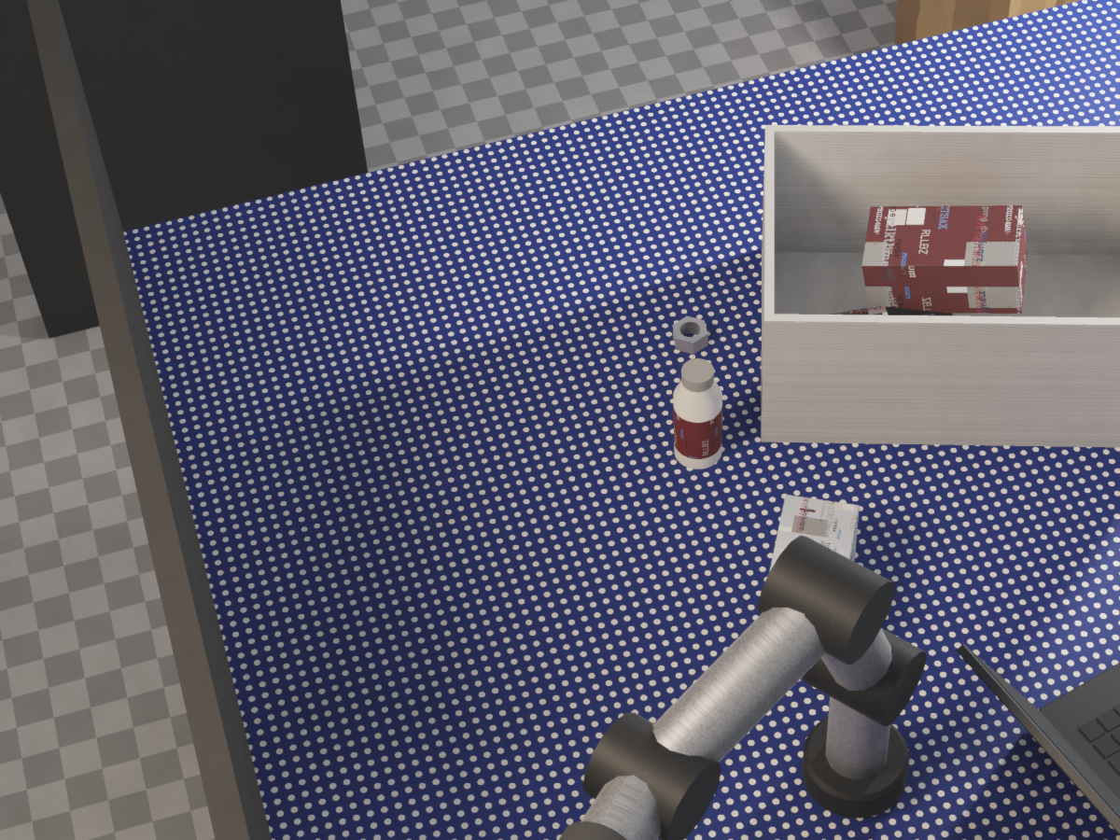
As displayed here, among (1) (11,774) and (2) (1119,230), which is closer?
(2) (1119,230)

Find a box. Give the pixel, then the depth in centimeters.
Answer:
(946, 259), 205.1 centimeters

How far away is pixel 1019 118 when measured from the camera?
238.0cm

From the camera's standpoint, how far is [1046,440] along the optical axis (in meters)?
2.077

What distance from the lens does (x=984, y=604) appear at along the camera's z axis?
1.970m

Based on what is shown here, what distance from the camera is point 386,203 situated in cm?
234.4

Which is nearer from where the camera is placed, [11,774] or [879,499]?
[879,499]

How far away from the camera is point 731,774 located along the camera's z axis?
6.137ft

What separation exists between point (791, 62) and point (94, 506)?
1371 millimetres

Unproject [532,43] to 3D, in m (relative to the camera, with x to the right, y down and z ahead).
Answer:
(-0.046, -0.634, 3.704)

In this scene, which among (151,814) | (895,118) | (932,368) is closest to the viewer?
(932,368)

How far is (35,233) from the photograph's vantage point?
124.24 inches

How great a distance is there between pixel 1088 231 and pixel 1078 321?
0.286 m

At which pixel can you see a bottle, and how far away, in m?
(697, 416), 2.029 m

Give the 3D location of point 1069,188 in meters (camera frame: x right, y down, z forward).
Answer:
(0.502, -0.229, 2.170)

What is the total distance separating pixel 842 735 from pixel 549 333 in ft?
1.968

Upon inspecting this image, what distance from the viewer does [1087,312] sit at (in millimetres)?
2188

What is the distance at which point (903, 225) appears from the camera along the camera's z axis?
6.852 feet

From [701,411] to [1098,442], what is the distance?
15.03 inches
